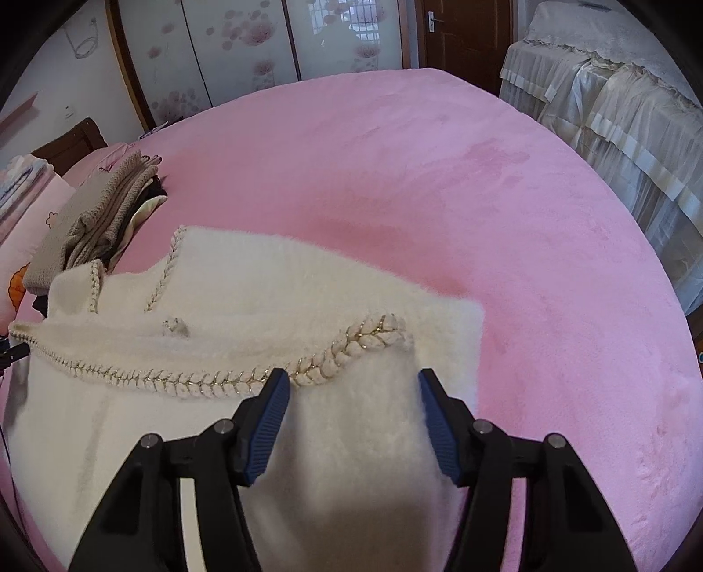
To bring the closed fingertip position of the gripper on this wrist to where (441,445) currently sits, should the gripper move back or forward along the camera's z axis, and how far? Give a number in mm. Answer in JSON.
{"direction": "back", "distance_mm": 49}

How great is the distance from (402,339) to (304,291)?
2.92 inches

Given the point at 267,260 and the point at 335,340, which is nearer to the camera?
the point at 335,340

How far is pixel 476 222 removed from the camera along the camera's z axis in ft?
0.67

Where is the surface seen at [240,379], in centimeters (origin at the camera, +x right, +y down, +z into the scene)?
(-5.9, 4.1, 13.1)

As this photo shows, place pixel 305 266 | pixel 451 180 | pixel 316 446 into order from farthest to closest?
pixel 451 180 > pixel 305 266 > pixel 316 446

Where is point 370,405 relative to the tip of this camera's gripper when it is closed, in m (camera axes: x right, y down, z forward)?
(0.007, 0.010, -0.013)

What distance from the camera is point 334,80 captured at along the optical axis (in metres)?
0.76

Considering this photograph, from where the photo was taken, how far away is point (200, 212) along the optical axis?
287 millimetres

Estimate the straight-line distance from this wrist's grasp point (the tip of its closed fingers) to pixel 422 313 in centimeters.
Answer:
5.1

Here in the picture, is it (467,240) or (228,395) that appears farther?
(467,240)

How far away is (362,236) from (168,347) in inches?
6.58

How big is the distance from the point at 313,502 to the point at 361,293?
4.66 inches

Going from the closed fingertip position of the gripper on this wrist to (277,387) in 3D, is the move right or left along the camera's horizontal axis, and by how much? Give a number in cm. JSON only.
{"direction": "left", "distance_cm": 3.1}

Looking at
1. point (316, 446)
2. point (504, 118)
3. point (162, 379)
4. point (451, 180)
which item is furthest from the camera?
point (504, 118)

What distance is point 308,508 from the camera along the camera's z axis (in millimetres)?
96

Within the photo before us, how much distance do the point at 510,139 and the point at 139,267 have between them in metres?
0.54

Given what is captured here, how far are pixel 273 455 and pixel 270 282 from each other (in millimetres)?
113

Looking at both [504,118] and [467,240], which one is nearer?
[467,240]

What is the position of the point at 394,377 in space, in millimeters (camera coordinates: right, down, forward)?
(20, 35, 121)

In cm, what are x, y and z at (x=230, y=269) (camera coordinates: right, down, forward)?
(-9.5, -2.6, 19.5)

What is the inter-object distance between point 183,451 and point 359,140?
0.39 metres

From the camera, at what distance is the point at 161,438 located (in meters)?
0.06

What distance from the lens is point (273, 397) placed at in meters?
0.10

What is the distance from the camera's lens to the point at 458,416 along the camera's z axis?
0.08 meters

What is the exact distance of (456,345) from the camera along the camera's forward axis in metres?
0.13

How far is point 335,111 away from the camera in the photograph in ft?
1.49
